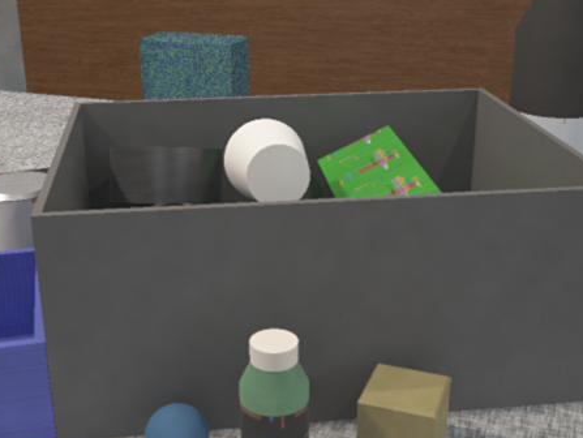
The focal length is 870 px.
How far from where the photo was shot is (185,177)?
74.4 centimetres

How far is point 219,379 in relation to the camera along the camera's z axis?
609mm

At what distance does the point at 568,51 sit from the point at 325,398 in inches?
15.80

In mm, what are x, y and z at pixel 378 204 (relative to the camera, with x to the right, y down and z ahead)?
(58, -10, 576)

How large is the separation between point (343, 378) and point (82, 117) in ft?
1.226

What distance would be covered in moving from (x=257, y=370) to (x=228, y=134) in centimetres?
36.0

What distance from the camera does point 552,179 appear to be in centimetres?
70.9

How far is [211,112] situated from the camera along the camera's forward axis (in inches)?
33.03

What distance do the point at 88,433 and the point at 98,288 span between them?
11.3cm

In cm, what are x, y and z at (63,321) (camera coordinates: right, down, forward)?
(-15.1, 6.8, 57.6)

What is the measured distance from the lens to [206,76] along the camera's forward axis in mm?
1881

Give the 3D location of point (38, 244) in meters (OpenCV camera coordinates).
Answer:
(-0.162, 0.016, 0.554)

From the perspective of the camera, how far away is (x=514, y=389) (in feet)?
2.118

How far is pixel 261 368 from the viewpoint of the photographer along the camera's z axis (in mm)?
535

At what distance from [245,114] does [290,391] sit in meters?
0.374

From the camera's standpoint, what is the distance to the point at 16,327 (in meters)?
0.741

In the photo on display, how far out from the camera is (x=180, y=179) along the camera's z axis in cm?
74.2
